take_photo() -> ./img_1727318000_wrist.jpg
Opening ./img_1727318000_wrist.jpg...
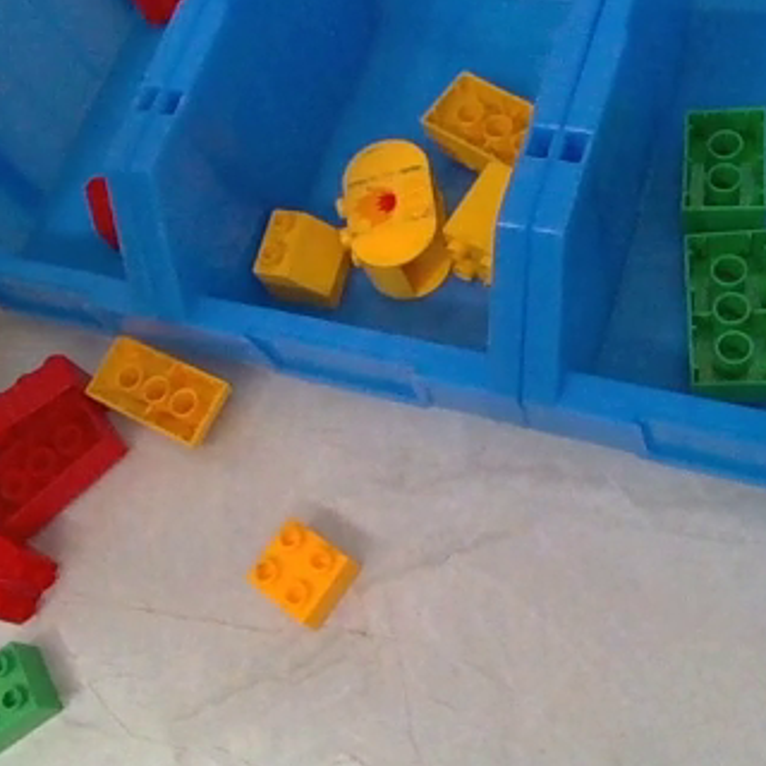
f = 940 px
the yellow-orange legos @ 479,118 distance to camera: 0.417 meters
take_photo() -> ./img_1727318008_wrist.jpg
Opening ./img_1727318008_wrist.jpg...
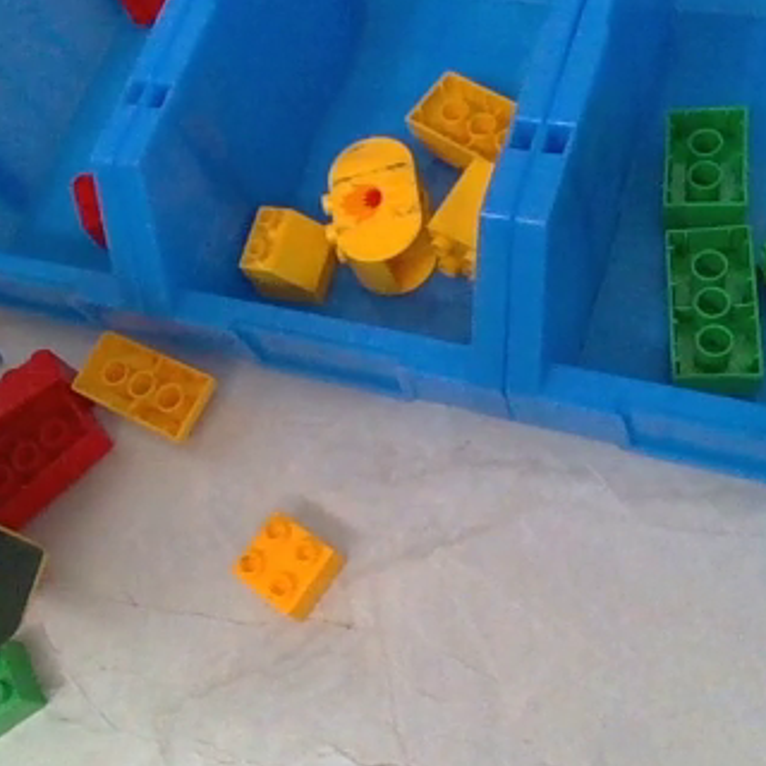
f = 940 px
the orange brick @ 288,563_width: 0.035 meters
